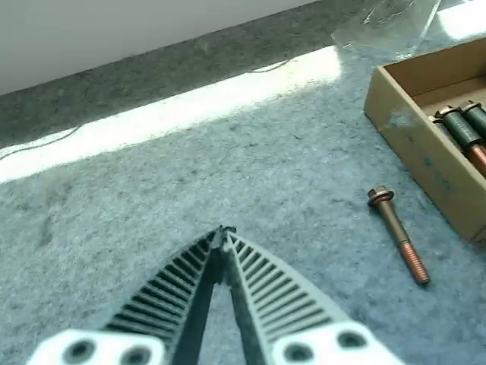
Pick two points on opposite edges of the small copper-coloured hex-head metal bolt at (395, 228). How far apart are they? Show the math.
Physical size ≈ 7.5 cm
Endpoints: (375, 188), (423, 284)
Size in the image = √((423 - 375)² + (284 - 188)²) = 107 px
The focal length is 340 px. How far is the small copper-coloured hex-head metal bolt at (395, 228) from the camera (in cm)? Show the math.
Distance = focal length · physical size / size in the image = 340 · 7.5 / 107 = 23.8 cm
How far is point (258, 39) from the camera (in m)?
0.426
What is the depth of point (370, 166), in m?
0.295
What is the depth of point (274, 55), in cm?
40.3
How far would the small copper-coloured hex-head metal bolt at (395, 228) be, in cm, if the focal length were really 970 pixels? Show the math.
Distance = focal length · physical size / size in the image = 970 · 7.5 / 107 = 68.0 cm
